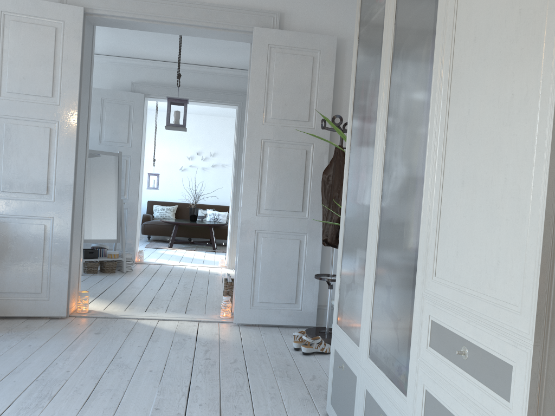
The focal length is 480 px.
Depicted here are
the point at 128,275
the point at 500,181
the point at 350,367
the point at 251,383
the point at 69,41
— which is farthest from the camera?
the point at 128,275

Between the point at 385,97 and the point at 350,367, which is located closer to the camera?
the point at 385,97

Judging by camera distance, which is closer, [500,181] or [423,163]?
[500,181]

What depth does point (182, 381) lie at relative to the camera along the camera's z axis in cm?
259

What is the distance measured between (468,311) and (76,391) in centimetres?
202

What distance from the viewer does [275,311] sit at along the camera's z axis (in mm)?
3836

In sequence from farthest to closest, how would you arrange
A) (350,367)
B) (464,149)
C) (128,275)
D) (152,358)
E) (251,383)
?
(128,275) > (152,358) > (251,383) > (350,367) > (464,149)

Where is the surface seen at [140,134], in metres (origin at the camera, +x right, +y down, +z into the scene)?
(-1.87, -1.13, 6.58)

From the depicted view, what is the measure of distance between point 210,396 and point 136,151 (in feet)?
15.7

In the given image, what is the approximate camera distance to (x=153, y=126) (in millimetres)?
10543

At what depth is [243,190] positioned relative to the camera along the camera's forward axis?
3.77 m

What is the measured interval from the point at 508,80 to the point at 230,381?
7.07 ft

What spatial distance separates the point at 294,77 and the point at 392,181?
1123 mm

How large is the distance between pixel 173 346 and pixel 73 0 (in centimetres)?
265

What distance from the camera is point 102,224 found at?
230 inches

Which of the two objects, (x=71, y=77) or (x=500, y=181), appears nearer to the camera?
(x=500, y=181)

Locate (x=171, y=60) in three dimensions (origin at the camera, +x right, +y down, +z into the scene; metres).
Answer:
(-1.43, -2.12, 6.50)

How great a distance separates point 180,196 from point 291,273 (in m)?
7.26

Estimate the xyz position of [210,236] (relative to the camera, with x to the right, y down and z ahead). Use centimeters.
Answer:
(-137, 41, 982)

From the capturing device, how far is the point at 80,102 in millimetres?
3673

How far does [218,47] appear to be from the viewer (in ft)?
19.0

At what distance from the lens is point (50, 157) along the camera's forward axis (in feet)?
11.7

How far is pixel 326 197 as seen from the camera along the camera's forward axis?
3.55 m
